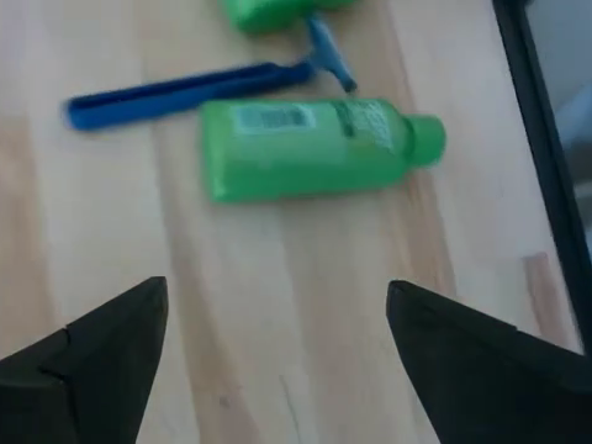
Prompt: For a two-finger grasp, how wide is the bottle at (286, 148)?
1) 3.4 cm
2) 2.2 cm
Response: 1

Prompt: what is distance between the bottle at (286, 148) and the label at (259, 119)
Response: 1.4 cm

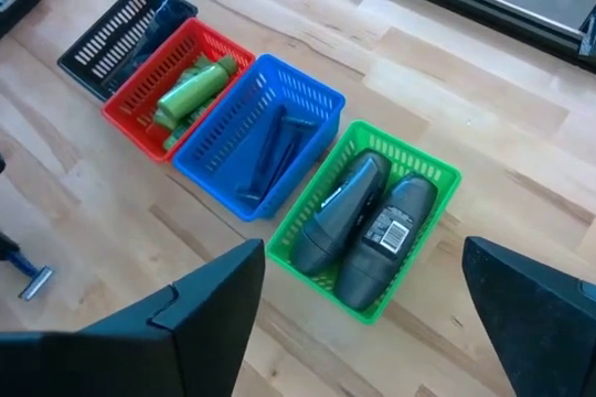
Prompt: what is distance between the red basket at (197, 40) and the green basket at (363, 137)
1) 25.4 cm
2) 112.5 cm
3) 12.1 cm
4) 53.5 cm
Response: 1

